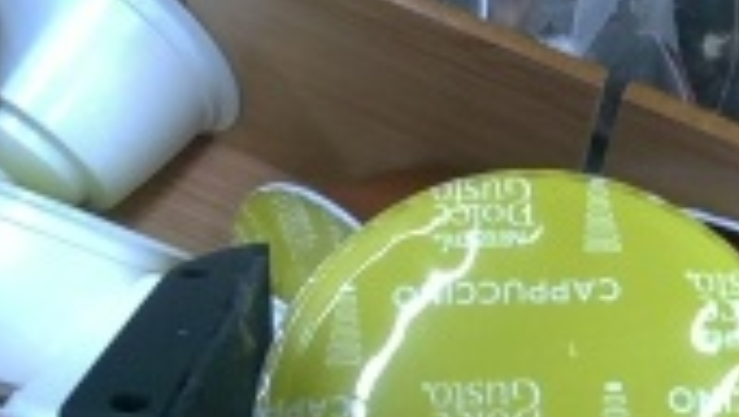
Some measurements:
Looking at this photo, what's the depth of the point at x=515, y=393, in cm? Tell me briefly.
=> The point at x=515, y=393 sits 8 centimetres from the camera.
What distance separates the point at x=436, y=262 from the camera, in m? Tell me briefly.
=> Relative to the camera, the point at x=436, y=262 sits at a depth of 0.08 metres.
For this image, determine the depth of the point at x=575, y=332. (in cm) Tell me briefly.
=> Relative to the camera, the point at x=575, y=332 sits at a depth of 8 centimetres.
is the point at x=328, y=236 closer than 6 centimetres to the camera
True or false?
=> False
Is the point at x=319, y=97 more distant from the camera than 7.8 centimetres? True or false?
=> True
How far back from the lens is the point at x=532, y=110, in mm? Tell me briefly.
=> The point at x=532, y=110 has a depth from the camera of 127 millimetres.
